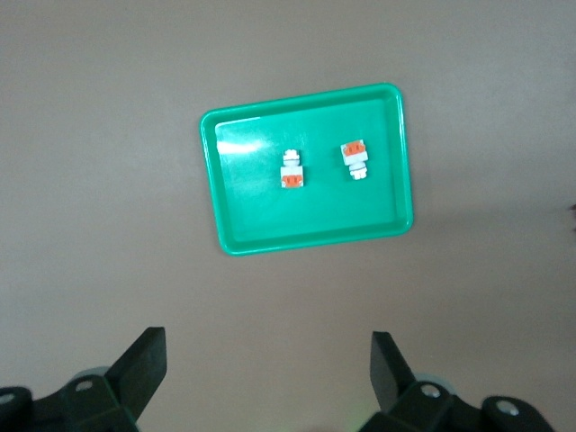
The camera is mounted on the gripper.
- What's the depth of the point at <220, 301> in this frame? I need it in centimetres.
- About 65.3 cm from the camera.
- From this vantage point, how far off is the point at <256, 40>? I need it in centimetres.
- I'd say 57.6 cm.
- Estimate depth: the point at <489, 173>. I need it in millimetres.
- The point at <489, 173> sits about 598 mm away.
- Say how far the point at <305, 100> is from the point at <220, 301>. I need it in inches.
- About 15.4 in apart.
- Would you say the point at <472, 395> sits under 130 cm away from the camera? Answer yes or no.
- Yes.
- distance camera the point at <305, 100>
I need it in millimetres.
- About 567 mm from the camera.
